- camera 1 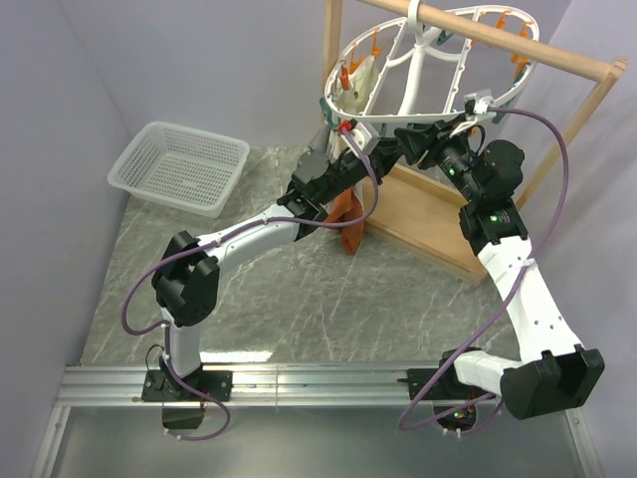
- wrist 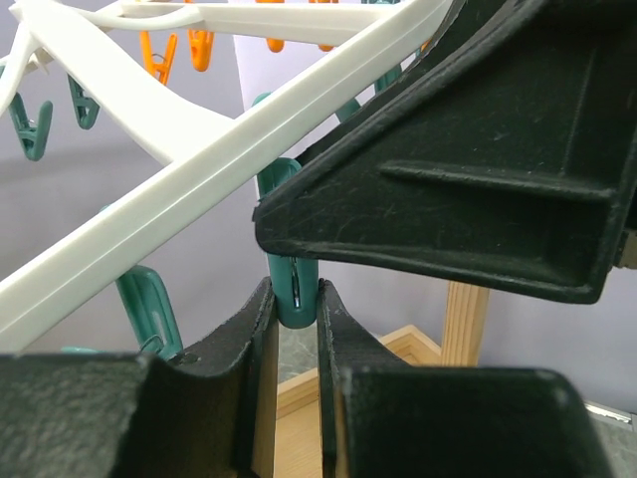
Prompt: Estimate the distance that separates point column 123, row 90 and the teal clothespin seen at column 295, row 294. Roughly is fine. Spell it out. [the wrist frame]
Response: ninety-seven millimetres

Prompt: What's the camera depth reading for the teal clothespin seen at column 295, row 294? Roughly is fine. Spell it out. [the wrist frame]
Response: one hundred twenty-five millimetres

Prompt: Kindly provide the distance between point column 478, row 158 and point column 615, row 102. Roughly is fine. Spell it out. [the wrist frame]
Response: twenty-seven millimetres

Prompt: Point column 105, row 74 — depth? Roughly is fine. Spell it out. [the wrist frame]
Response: one hundred forty-nine millimetres

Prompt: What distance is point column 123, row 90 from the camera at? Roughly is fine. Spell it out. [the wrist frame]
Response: one hundred forty millimetres

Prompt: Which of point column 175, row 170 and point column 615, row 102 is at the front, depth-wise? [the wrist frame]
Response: point column 615, row 102

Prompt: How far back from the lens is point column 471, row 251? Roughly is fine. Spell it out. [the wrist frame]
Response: ninety-three millimetres

